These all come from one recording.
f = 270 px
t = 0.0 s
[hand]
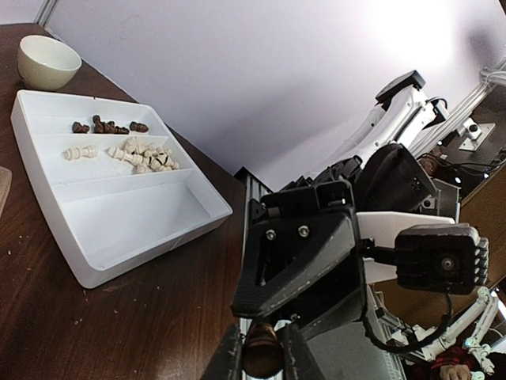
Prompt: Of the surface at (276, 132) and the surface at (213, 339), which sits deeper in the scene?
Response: The surface at (276, 132) is more distant.

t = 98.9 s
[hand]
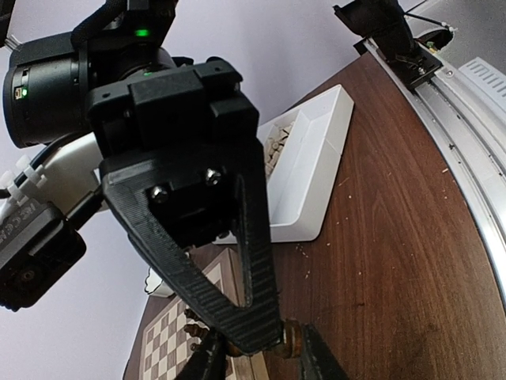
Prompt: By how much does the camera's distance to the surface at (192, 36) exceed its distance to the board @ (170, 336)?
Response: About 19.1 cm.

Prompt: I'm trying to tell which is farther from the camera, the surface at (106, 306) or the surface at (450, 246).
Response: Farther: the surface at (106, 306)

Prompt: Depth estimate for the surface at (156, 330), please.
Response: It's 43.3 cm away.

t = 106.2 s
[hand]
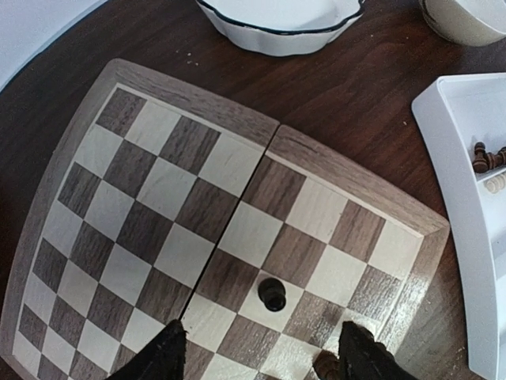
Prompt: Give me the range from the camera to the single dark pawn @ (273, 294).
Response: Roughly 12.7 cm.

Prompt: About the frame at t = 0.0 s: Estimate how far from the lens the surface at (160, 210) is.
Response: Close to 36.4 cm.

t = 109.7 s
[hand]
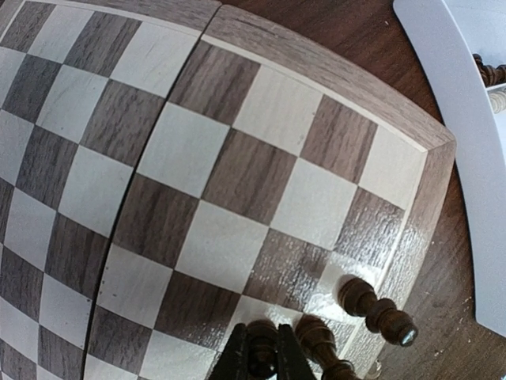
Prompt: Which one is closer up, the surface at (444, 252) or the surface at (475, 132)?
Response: The surface at (475, 132) sits closer.

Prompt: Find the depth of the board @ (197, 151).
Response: About 10.1 cm from the camera.

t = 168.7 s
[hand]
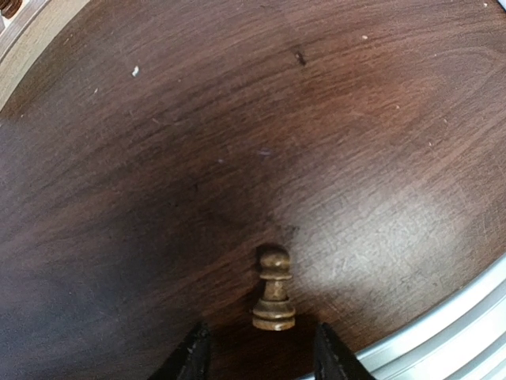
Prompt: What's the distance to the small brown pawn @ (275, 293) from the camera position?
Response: 9.4 cm or so.

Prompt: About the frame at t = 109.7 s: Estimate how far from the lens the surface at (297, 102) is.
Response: About 10.6 cm from the camera.

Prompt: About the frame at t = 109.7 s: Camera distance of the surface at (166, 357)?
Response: It's roughly 10.2 cm from the lens.

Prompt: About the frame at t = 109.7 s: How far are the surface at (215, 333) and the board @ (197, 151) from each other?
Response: Approximately 7.7 cm.

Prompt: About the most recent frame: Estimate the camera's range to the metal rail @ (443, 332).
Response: Its depth is about 8.8 cm.

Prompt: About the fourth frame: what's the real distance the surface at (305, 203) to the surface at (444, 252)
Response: Estimated: 12.0 cm.

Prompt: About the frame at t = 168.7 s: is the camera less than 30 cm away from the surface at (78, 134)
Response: Yes

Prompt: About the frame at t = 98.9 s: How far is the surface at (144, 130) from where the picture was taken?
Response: Around 8.9 cm.

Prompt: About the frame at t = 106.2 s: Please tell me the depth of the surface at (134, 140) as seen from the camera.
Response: The surface at (134, 140) sits about 15.9 cm away.

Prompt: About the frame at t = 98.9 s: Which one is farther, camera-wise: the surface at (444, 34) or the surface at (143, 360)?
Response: I'd go with the surface at (143, 360).

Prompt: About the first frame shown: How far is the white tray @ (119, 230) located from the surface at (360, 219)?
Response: I get 26.6 cm.

